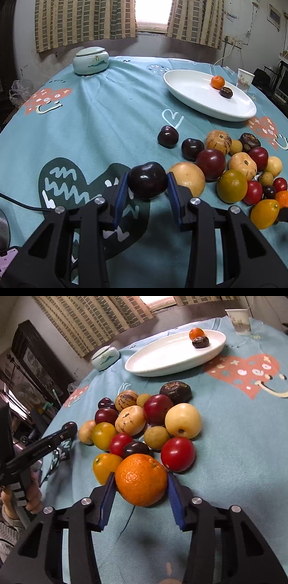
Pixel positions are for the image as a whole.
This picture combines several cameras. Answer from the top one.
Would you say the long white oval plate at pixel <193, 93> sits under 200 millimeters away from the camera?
No.
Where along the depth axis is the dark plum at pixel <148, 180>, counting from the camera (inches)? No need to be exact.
I'd estimate 4 inches.
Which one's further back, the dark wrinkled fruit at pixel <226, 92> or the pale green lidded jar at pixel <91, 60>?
The pale green lidded jar is farther.
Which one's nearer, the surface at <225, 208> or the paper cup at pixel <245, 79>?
The surface at <225, 208> is the nearer one.
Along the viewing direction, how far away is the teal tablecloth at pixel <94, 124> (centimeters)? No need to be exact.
Somewhere near 22 centimeters.
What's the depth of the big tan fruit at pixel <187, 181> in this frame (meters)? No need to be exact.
0.13 meters, roughly.
